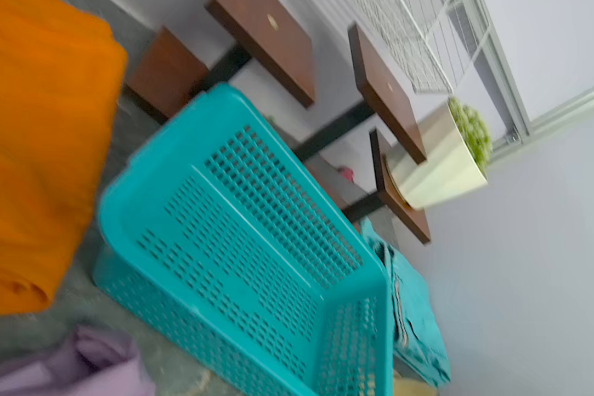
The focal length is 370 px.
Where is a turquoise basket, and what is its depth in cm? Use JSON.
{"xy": [244, 265], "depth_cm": 48.6}
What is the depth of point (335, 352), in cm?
50.8
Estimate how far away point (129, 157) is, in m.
0.401
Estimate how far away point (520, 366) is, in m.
0.781
